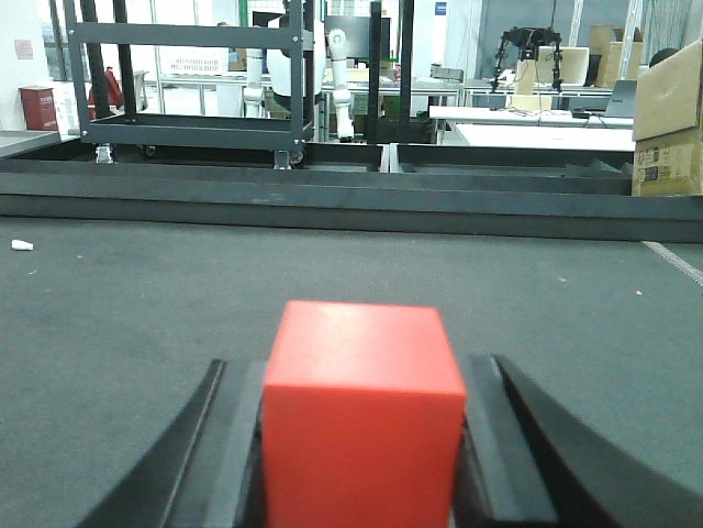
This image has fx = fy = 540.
Q: Is it the spot at pixel x=288, y=391 or the dark grey mat at pixel x=166, y=298 that's farther from the camera?
A: the dark grey mat at pixel x=166, y=298
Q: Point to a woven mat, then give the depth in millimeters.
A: no woven mat in this image
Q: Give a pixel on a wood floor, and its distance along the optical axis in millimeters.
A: wood floor not visible
Q: Do you have the cardboard box in sight? Reply YES or NO.
A: YES
Q: The spot at pixel x=579, y=138 closer than 3900 millimeters to the lens? Reply YES or NO.
A: YES
